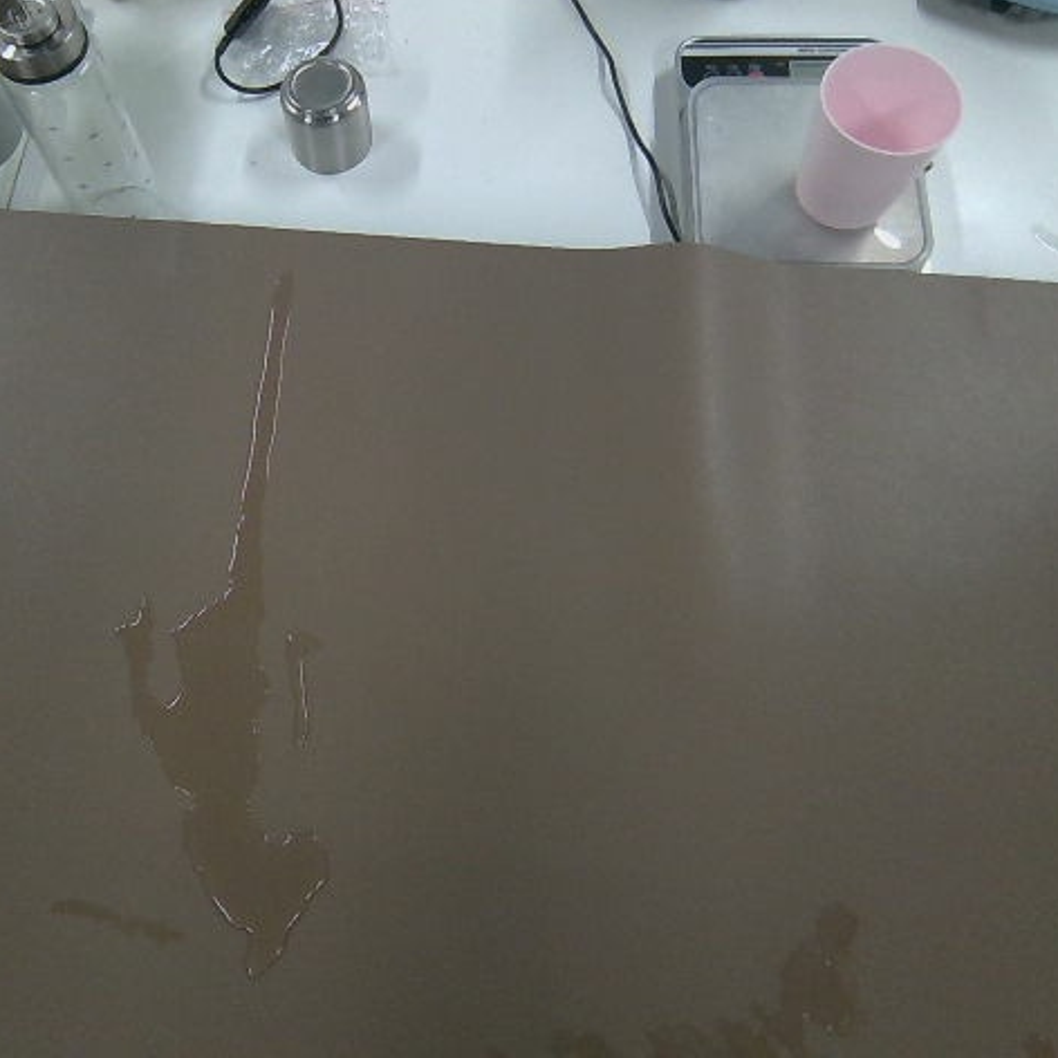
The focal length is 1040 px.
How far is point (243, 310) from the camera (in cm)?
55.9
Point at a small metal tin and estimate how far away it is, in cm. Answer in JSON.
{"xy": [326, 95], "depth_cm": 67.2}
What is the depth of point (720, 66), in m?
0.690
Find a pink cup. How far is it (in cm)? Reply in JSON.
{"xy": [888, 110], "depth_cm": 55.8}
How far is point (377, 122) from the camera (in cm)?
72.6
